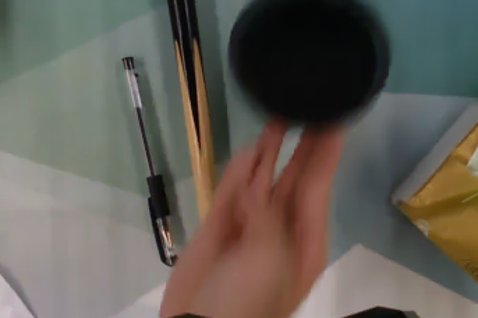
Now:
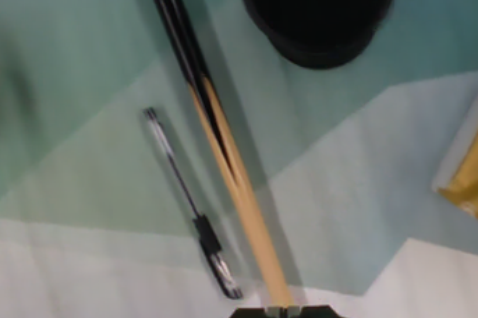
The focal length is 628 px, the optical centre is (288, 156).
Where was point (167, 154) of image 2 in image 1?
[137, 107]
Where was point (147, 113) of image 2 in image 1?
[125, 62]
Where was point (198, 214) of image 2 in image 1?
[154, 173]
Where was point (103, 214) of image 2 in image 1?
[57, 153]
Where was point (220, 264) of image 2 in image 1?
[164, 229]
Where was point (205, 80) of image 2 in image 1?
[193, 42]
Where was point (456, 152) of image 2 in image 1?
[423, 170]
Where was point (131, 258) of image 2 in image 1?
[75, 204]
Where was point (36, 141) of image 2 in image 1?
[4, 63]
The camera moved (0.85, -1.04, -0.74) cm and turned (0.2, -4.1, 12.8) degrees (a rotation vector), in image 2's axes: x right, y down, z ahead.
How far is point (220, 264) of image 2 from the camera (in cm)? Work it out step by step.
Match in image 1: (164, 229)
Lens distortion: small
Corrected for the turn = (164, 229) rotated by (-0.2, 4.1, -12.8) degrees = (229, 251)
Disparity in y = 251 - 264 = -13 px
Pixels from centre = 251 - 156 = 95 px
Depth = (focal length × move down - pixels from centre × move ahead) / disparity = (628 × (-1.04) - 95 × (-0.74)) / (-13) = (-653.12 - (-70.3)) / (-13) = -582.82 / (-13) = 44.8 cm
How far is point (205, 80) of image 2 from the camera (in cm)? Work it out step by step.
Match in image 1: (193, 42)
Lens distortion: small
Corrected for the turn = (193, 42) rotated by (-0.2, 4.1, -12.8) degrees = (216, 64)
Disparity in y = 64 - 80 = -16 px
Pixels from centre = 64 - 156 = -92 px
Depth = (focal length × move down - pixels from centre × move ahead) / disparity = (628 × (-1.04) - (-92) × (-0.74)) / (-16) = (-653.12 - 68.08) / (-16) = -721.2 / (-16) = 45.1 cm
